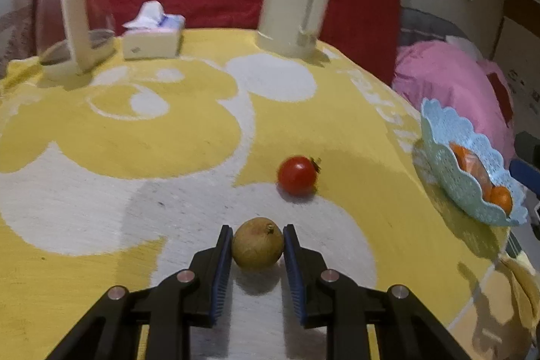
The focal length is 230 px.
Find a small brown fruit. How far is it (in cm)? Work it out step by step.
Pixel: (257, 243)
Edge pixels: (257, 217), (257, 270)
Size in pixels = 270 - 217 = 53 px
Real size ≈ 2.7 cm
Distance = focal length · real size / size in pixels = 230 · 2.7 / 53 = 11.7 cm
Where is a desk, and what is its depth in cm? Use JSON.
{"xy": [70, 187], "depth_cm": 14.5}
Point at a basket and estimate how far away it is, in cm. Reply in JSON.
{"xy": [446, 165], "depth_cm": 17.6}
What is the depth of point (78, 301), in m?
0.092
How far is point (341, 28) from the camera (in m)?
0.883
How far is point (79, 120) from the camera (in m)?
0.197
